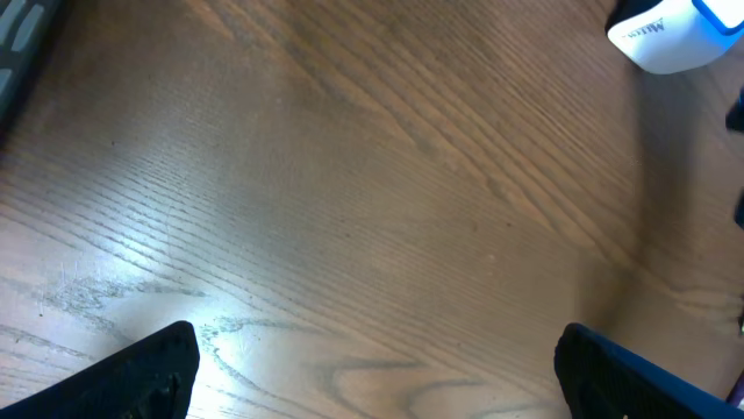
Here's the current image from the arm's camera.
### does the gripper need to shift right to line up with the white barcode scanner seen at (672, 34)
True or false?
true

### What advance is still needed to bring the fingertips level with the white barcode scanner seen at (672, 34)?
28.4 cm

